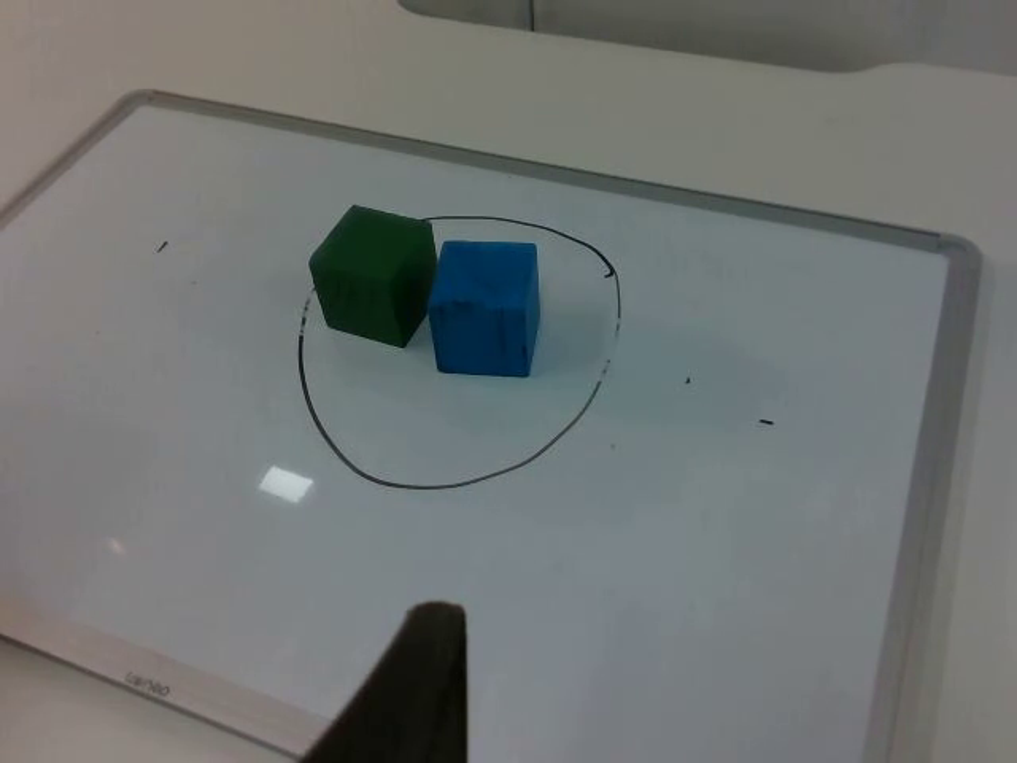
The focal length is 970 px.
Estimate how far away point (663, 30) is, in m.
0.75
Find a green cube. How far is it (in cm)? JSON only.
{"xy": [372, 269], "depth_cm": 48.5}
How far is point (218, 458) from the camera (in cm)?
47.6
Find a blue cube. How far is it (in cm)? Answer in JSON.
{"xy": [485, 293], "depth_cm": 46.5}
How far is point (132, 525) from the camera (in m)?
0.45
